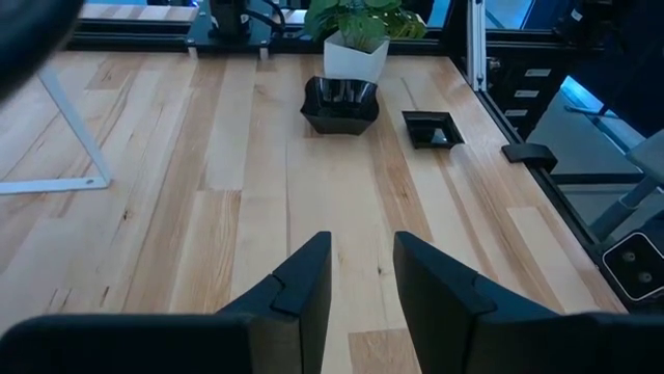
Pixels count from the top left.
Hey, can you tell whether the gripper is left or right of the square black mini plate at (x=434, y=133) in this picture? Answer: Left
Against the white pot at (x=349, y=63), is the square black mini plate at (x=434, y=133) down or up in the picture? Answer: Down
If the gripper moves 9 in forward, will its fingertips overshoot the white pot at (x=349, y=63)? Reply YES or NO. Answer: NO
